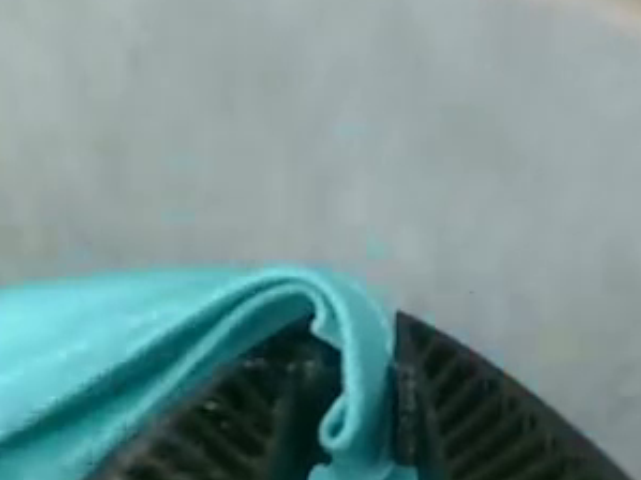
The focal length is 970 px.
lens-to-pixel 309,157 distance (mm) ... 318
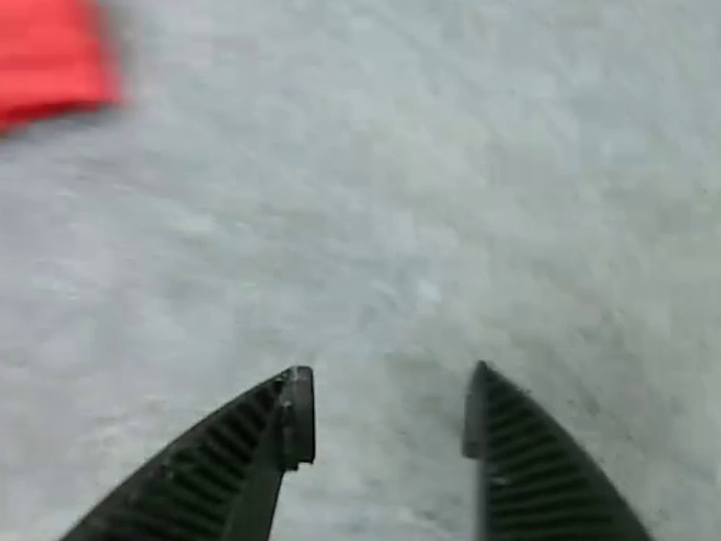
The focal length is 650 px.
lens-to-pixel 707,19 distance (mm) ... 237
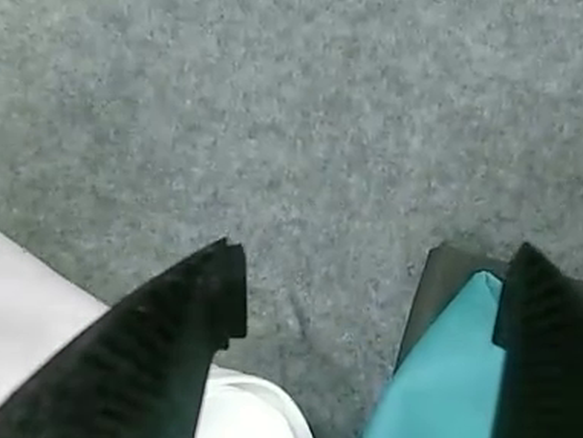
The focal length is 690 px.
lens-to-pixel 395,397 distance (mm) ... 236
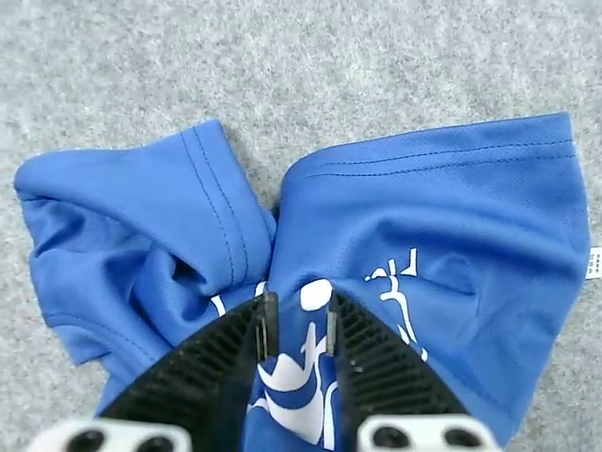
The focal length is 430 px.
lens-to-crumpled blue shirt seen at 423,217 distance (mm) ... 156
